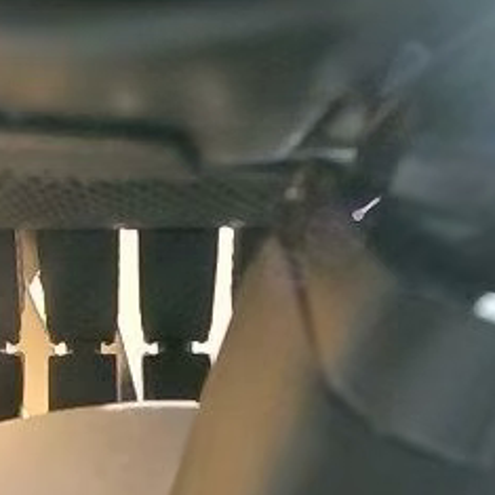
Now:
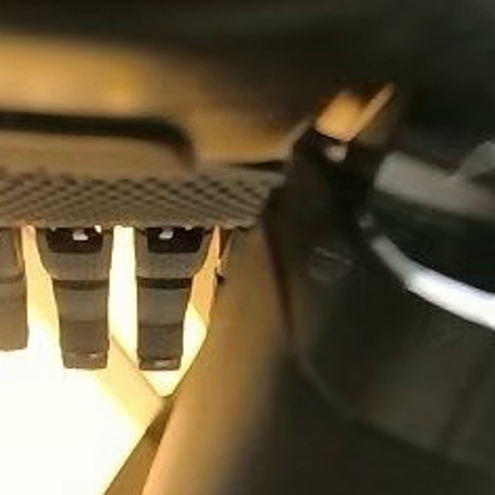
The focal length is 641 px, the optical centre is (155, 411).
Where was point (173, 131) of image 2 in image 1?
on the gripper
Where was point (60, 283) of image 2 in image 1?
moved
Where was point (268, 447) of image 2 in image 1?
on the gripper
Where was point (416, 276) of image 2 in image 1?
moved
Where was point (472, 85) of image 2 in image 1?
on the gripper
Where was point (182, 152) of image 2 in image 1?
on the gripper
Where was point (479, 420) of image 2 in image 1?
on the gripper
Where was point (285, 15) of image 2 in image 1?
on the gripper
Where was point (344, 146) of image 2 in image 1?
on the gripper
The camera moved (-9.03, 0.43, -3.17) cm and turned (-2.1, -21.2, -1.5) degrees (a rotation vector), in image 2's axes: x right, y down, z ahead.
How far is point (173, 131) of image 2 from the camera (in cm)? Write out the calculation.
In image 1: it moves with the camera, so can't triangulate
Estimated depth ≈ 5.5 cm
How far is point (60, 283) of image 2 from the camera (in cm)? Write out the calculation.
In image 1: it moved, so can't triangulate
Estimated depth ≈ 13.9 cm
